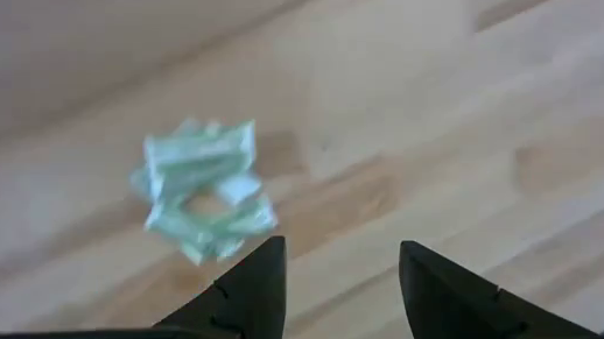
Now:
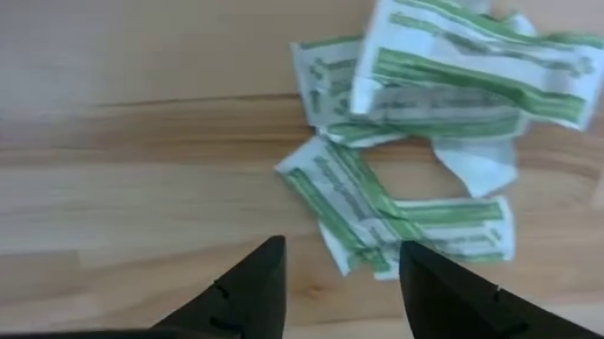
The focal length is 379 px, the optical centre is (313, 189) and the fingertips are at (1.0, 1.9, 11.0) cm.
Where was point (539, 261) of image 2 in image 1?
[299, 221]
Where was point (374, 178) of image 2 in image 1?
[192, 212]
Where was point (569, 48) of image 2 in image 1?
[234, 131]
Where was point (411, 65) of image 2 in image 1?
[175, 163]
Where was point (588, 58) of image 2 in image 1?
[243, 132]
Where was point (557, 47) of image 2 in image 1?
[229, 132]
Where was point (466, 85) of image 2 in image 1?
[204, 160]
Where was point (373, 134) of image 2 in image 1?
[178, 194]
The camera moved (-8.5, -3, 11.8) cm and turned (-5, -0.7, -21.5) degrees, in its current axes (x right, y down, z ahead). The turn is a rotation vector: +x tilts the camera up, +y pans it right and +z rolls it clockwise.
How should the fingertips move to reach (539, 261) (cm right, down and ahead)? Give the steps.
Match in image 1: (299, 221)
Lens distortion: small
With the camera's turn undone = (299, 221) rotated by (5, 0.7, 21.5) degrees = (299, 182)
Shift in x = 299 - 539 = -240 px
Pixels from centre = 299 - 313 = -14 px
Depth = (focal length × move right - pixels from centre × move ahead) / shift = (379 × (-8.5) - (-14) × 11.8) / (-240) = (-3221.5 - (-165.2)) / (-240) = -3056.3 / (-240) = 12.7 cm
Right of the camera = (x - centre x) × depth / focal length = (539 - 313) × 12.7 / 379 = 7.6 cm
Down from the camera = (y - centre y) × depth / focal length = (261 - 189) × 12.7 / 379 = 2.4 cm
Offset = (right, down, depth) - fingertips = (7.6, 2.4, 12.7) - (1.0, 1.9, 11.0) = (6.6, 0.5, 1.7) cm
Between the fingers? no
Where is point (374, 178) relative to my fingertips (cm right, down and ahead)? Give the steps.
Match in image 1: (192, 212)
Lens distortion: small
With the camera's turn undone = (192, 212) rotated by (5, 0.7, 21.5) degrees = (203, 135)
Shift in x = 203 - 374 = -171 px
Pixels from centre = 203 - 313 = -110 px
Depth = (focal length × move right - pixels from centre × move ahead) / shift = (379 × (-8.5) - (-110) × 11.8) / (-171) = (-3221.5 - (-1298)) / (-171) = -1923.5 / (-171) = 11.2 cm
Right of the camera = (x - centre x) × depth / focal length = (374 - 313) × 11.2 / 379 = 1.8 cm
Down from the camera = (y - centre y) × depth / focal length = (178 - 189) × 11.2 / 379 = -0.3 cm
Offset = (right, down, depth) - fingertips = (1.8, -0.3, 11.2) - (1.0, 1.9, 11.0) = (0.8, -2.2, 0.2) cm
Between the fingers? no
